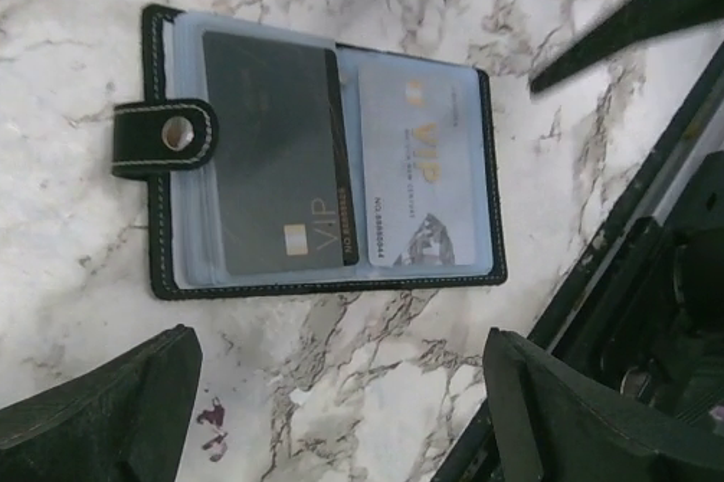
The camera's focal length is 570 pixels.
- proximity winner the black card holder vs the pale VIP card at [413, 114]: The black card holder.
